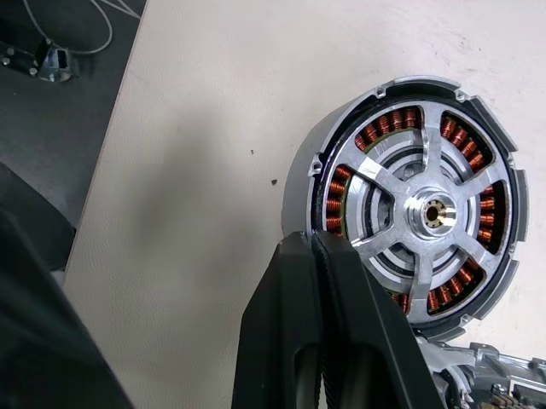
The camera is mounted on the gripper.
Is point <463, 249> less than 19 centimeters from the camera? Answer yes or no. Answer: yes
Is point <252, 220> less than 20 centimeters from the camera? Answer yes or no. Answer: yes
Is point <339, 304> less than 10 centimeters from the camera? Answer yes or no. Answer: yes
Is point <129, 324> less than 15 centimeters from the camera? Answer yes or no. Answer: yes
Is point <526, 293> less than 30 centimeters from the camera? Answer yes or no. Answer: yes
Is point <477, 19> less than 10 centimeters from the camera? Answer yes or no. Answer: no
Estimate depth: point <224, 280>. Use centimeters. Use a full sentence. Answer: The scene depth at point <224, 280> is 11.7 centimeters.
